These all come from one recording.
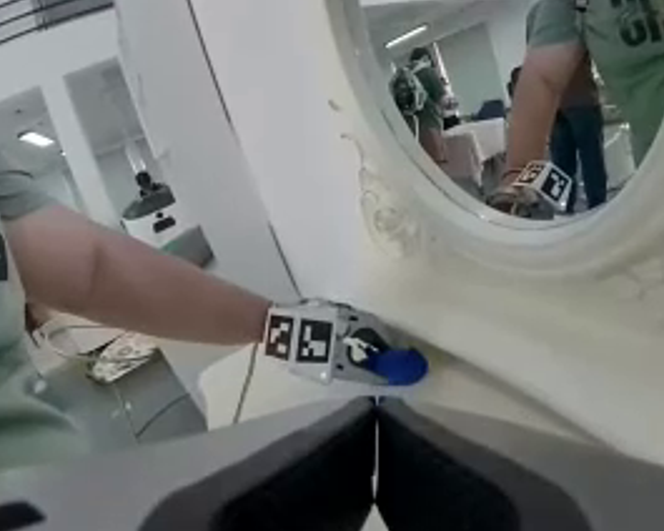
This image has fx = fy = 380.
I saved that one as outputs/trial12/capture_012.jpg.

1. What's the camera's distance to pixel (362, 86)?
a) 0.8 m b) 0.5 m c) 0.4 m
b
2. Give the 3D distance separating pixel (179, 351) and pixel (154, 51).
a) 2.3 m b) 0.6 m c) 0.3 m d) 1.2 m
d
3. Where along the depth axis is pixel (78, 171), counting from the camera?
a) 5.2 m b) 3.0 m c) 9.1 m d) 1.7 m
b
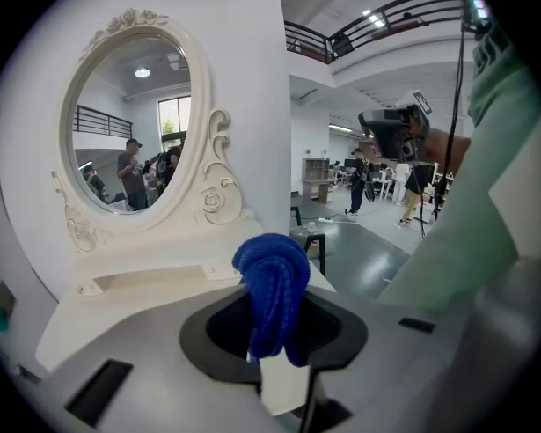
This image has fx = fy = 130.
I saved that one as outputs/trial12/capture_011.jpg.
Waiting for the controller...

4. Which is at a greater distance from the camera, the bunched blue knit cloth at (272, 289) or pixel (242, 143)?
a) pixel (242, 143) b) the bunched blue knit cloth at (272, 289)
a
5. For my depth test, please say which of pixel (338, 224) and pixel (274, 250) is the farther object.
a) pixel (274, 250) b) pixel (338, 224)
b
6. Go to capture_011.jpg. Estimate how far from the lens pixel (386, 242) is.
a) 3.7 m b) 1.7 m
b
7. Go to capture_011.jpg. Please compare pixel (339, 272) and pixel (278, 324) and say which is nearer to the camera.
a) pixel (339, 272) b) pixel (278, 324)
b
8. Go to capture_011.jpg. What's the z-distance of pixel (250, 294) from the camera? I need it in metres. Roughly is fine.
0.1 m
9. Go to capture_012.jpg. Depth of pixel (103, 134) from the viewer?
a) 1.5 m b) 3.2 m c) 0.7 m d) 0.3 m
b
